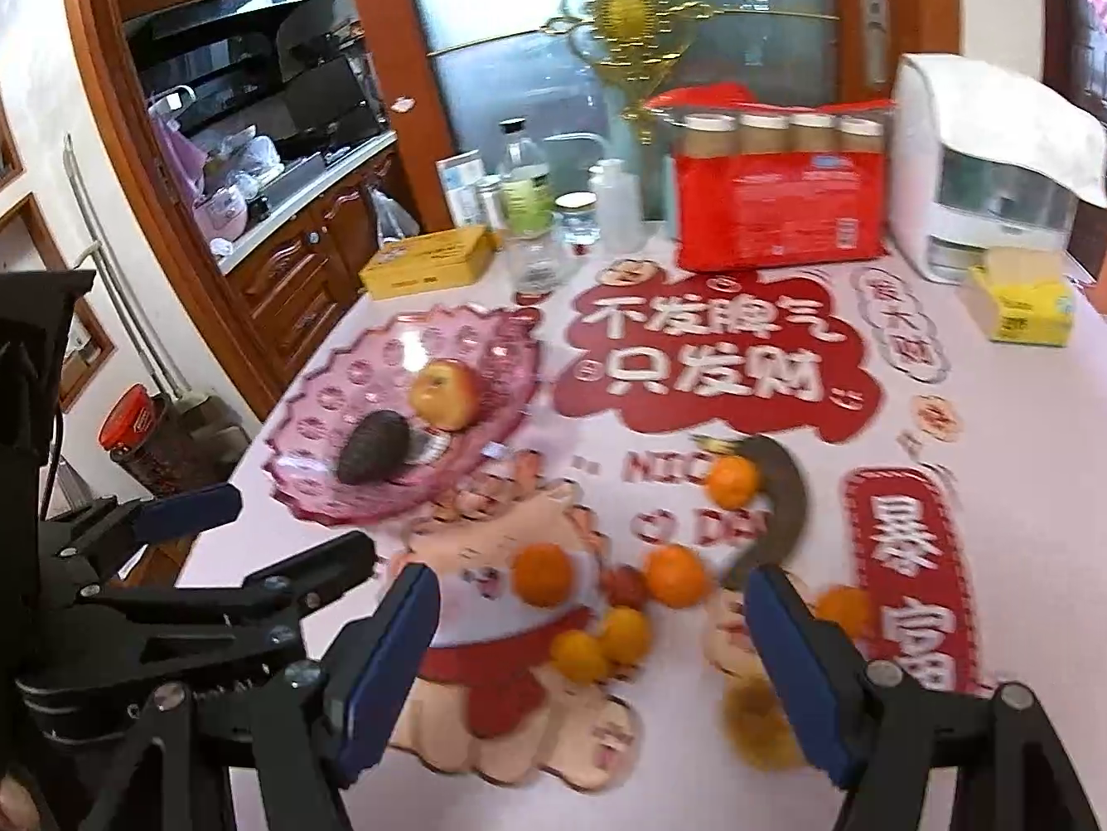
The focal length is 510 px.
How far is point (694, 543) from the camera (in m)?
0.360
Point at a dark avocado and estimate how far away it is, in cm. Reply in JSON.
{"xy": [375, 449], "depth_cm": 41.2}
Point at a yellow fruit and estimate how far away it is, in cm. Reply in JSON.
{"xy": [761, 719], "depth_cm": 22.6}
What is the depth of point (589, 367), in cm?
51.1
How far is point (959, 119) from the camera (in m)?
0.353
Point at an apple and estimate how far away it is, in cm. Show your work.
Position in the image: (446, 396)
Opposite edges: (437, 429), (454, 360)
Size in pixels = sqrt((454 - 437)^2 + (429 - 360)^2) = 71 px
Physical size: about 6.4 cm
Distance from the camera = focal length * physical size / size in pixels = 510 * 6.4 / 71 = 46.0 cm
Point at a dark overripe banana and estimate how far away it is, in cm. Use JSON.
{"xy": [781, 503], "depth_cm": 33.9}
